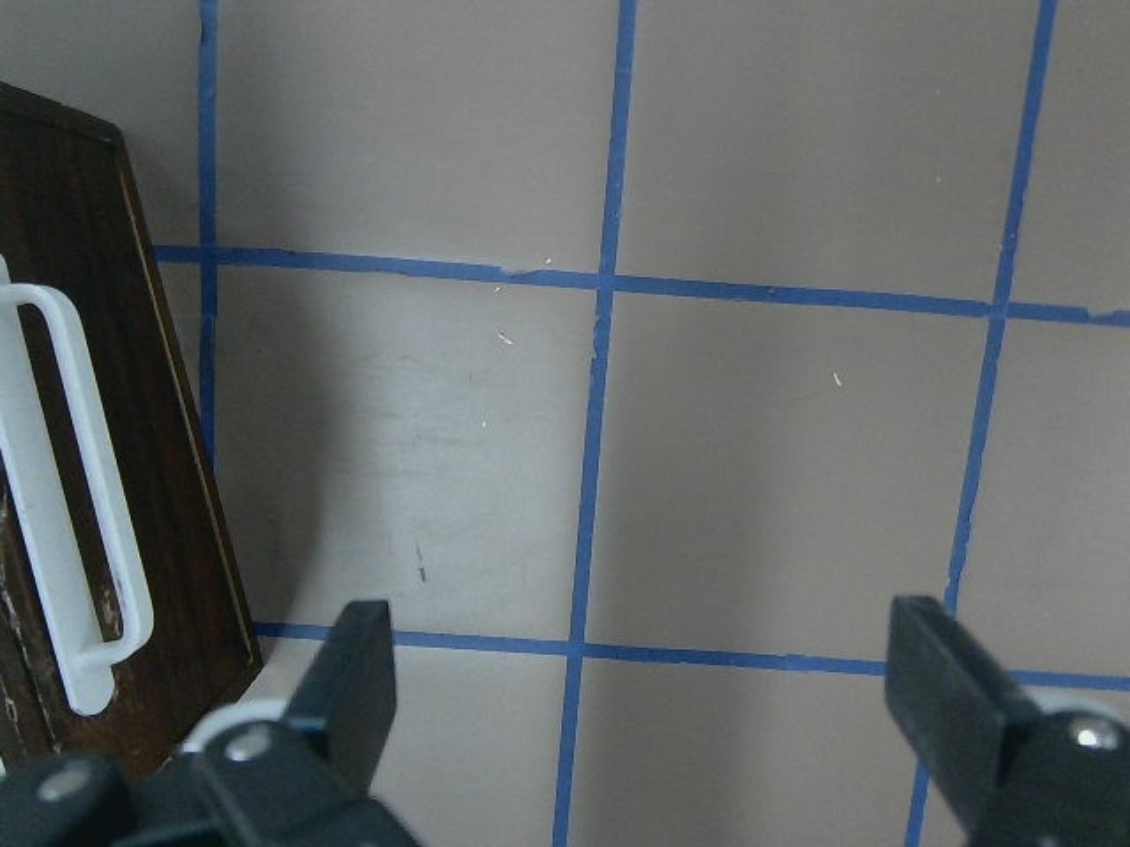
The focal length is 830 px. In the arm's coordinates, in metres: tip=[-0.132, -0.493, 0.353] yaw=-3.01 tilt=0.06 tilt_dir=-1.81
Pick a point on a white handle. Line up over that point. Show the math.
White handle: at (83, 657)
Where the gripper would land: (598, 401)
Gap right in the picture ≈ -0.223 m
Gap up in the picture ≈ -0.086 m
Picture right, in the arm's axes = (cos(yaw), sin(yaw)) = (cos(-3.01), sin(-3.01)) = (-0.991, -0.131)
Picture up, in the arm's axes = (-sin(yaw), cos(yaw)) = (0.131, -0.991)
Move = gap right * picture right + gap up * picture up = -0.223 * (-0.991, -0.131) + (-0.086) * (0.131, -0.991) = (0.210, 0.114) m
Target = tip + move = (-0.132, -0.493) + (0.210, 0.114) = (0.078, -0.379) m
Length of the move = sqrt(0.210^2 + 0.114^2) = 0.239 m
Already lined up (within 0.02 m)? 0.239 >= 0.02, so no
